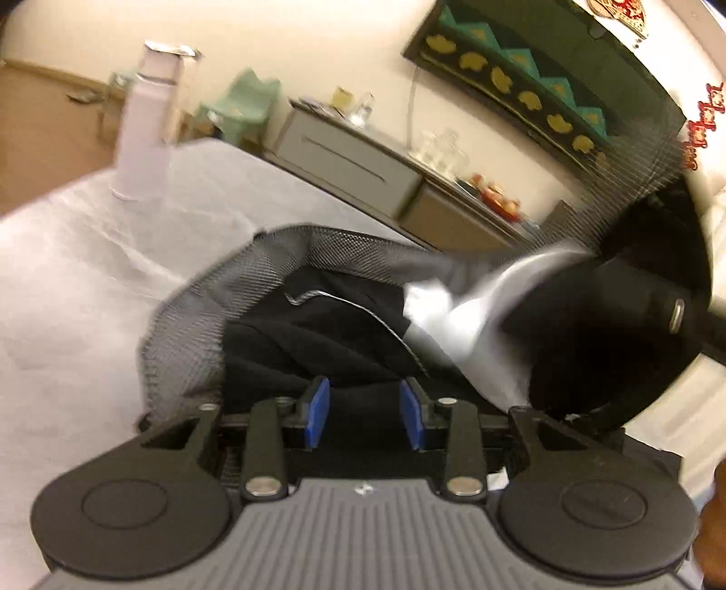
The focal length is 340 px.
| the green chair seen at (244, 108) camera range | 53.8 inches. |
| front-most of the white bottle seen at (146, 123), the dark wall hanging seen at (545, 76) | The white bottle. |
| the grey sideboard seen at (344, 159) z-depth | 52.2 inches. |
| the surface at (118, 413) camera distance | 5.9 inches. |
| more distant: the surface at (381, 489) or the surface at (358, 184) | The surface at (358, 184). |
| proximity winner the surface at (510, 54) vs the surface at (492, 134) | The surface at (510, 54). |
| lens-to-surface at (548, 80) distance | 44.5 inches. |
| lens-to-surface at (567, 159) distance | 52.2 inches. |
